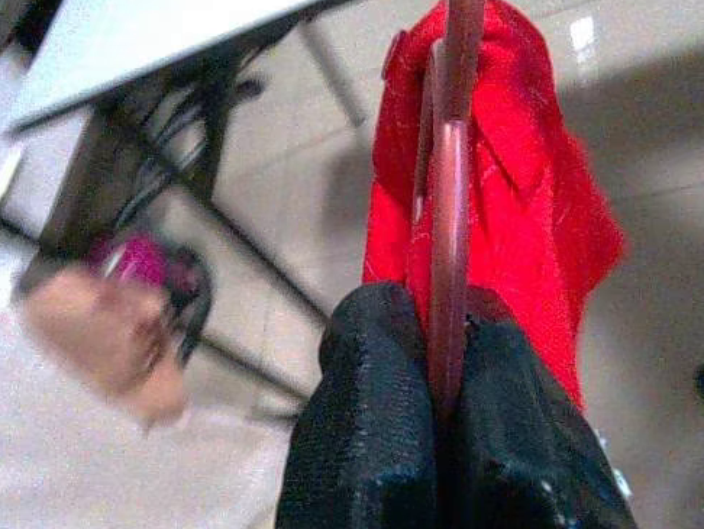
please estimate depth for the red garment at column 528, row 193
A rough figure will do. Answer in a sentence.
The red garment at column 528, row 193 sits about 114 mm away.
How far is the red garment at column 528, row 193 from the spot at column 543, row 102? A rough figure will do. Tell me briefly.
Approximately 22 mm.
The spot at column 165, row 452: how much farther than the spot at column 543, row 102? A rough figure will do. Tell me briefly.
Roughly 473 mm.
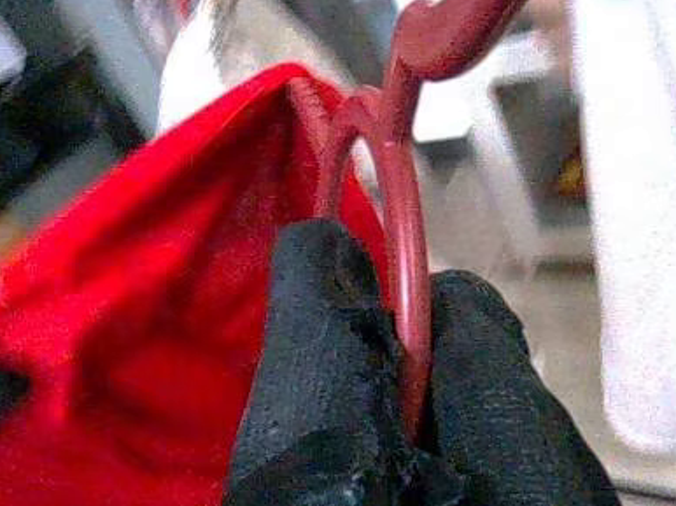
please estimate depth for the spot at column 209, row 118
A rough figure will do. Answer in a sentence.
The spot at column 209, row 118 sits about 196 mm away.
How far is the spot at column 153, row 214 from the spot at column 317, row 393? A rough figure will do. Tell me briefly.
Approximately 142 mm.
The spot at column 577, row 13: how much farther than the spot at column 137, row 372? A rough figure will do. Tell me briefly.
Roughly 317 mm.
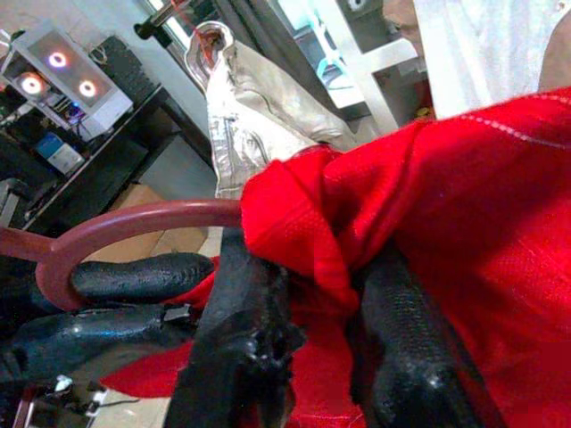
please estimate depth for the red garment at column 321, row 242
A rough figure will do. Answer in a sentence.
The red garment at column 321, row 242 sits about 59 mm away.
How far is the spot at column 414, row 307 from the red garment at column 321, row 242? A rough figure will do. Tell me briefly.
Approximately 19 mm.
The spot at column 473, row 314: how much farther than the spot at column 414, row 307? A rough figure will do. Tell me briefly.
Roughly 35 mm.
